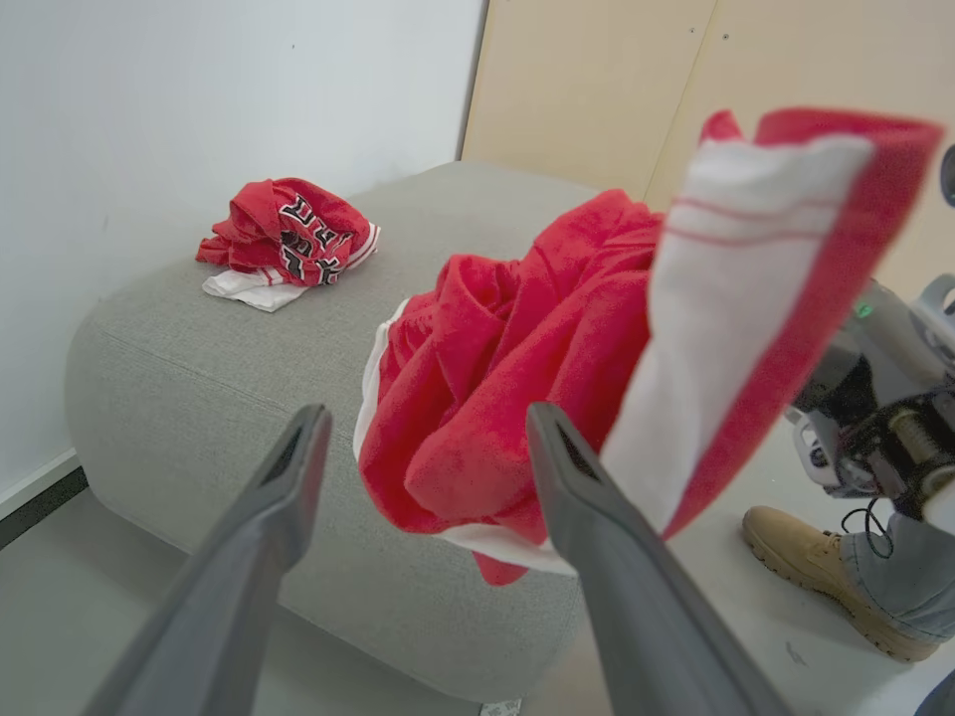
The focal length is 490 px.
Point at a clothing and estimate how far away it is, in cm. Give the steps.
Pixel: (294, 237)
Endpoints: (246, 302), (327, 192)
Size in pixels = √((327 − 246)² + (302 − 192)²) = 137 px
True size ≈ 13.5 cm
Distance = focal length × true size ÷ size in pixels = 490 × 13.5 ÷ 137 = 48.3 cm
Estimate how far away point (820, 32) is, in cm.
113.3
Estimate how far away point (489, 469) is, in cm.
14.1
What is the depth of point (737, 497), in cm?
86.9
